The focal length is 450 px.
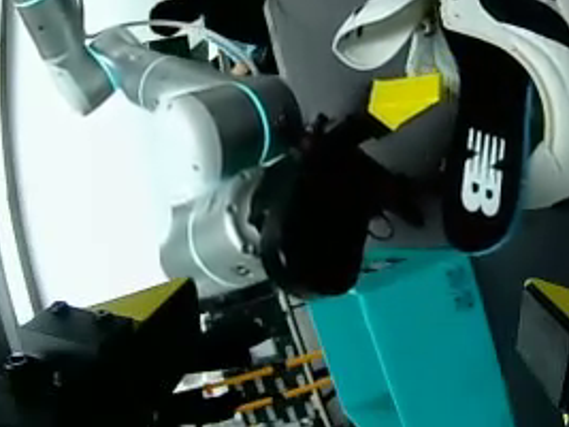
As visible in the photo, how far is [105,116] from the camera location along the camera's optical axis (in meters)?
3.160

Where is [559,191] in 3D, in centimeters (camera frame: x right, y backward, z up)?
(16.2, -23.2, 0.7)

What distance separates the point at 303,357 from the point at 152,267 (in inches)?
51.31

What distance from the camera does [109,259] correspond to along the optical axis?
122.67 inches

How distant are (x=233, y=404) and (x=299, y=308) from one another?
43.19 inches

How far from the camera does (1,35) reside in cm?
296.3

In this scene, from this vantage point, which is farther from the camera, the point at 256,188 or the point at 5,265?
the point at 5,265

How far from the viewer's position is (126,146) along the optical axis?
3.174 meters

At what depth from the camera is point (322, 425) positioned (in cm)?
286.7

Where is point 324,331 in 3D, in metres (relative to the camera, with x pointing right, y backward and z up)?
(0.069, -0.820, -0.222)

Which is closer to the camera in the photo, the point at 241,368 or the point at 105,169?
the point at 241,368

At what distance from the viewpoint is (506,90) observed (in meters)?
0.219

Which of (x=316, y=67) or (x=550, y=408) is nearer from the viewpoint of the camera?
(x=550, y=408)

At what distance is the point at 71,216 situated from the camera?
3.094 m

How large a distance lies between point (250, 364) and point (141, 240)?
1.222m

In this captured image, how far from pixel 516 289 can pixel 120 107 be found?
10.635 feet

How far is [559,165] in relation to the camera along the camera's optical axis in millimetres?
221

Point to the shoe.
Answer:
(525,22)
